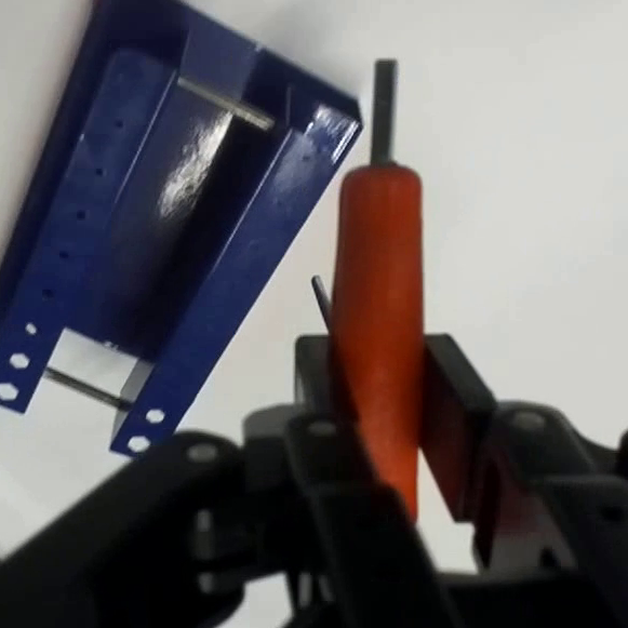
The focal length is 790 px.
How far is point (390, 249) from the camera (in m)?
0.161
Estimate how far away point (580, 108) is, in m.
0.359
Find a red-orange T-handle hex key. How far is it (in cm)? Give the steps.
Pixel: (375, 309)
Endpoints: (333, 290), (422, 290)
Apparent span = 422 - 333 = 89 px
Real span ≈ 1.8 cm
Distance from the camera = focal length * real span / apparent span = 790 * 1.8 / 89 = 16.0 cm
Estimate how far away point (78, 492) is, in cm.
51.5
